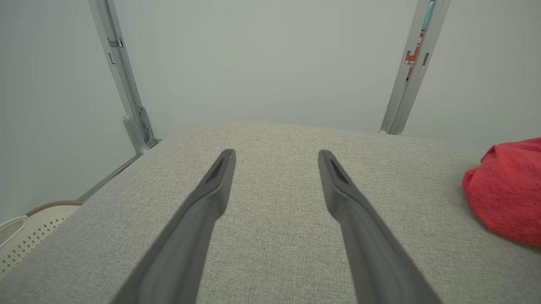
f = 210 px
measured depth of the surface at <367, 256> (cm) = 6.2
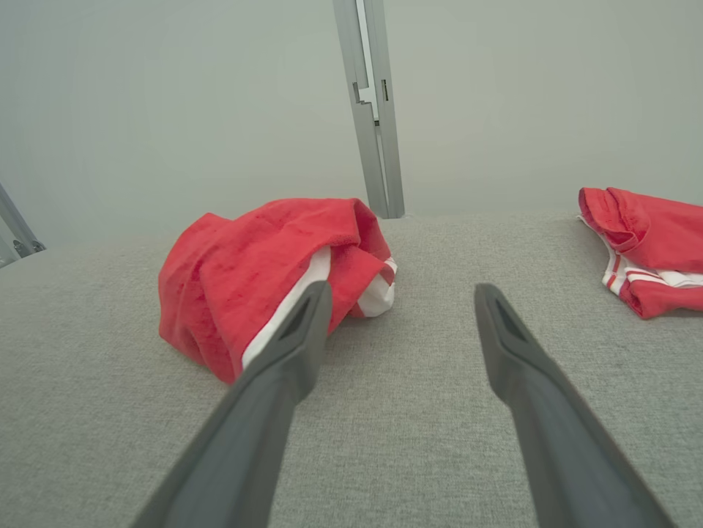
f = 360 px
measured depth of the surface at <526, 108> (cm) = 60.9
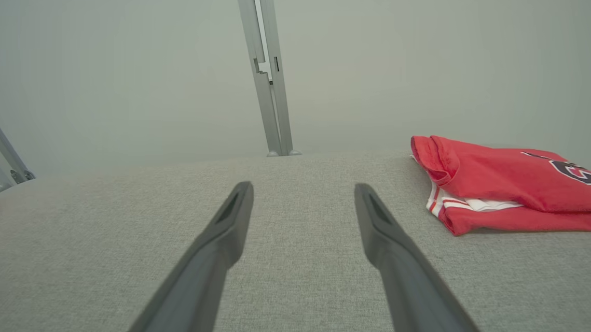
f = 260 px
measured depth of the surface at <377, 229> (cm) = 8.4
